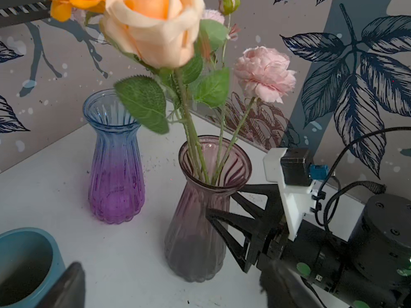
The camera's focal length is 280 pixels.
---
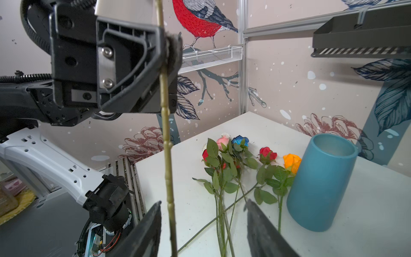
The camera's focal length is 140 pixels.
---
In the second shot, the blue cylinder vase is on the right.
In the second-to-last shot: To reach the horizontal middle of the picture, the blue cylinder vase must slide right.
